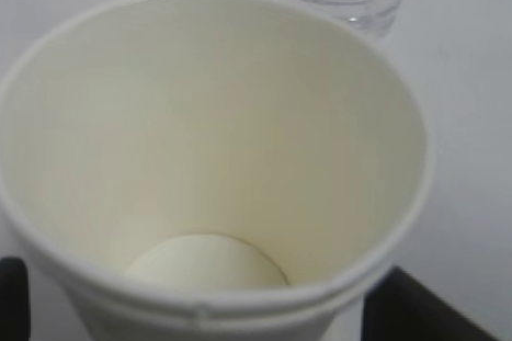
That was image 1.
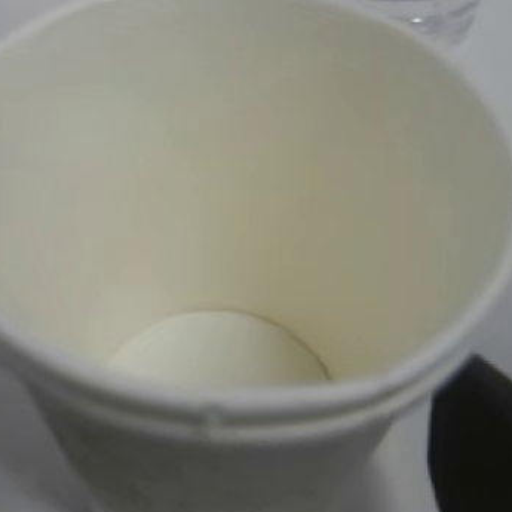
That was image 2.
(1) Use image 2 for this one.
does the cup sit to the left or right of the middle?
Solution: Left
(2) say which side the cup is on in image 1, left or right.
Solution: Left
